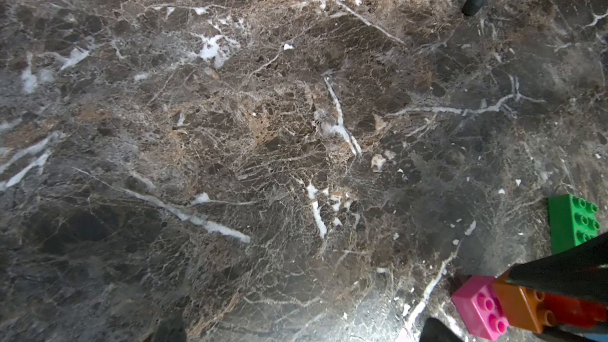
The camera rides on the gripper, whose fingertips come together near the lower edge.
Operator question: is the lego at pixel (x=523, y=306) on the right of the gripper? Yep
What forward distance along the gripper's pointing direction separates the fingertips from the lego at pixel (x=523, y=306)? 6.0 centimetres
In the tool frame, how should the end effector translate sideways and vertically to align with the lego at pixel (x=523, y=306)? Right 15.4 centimetres, then down 6.2 centimetres
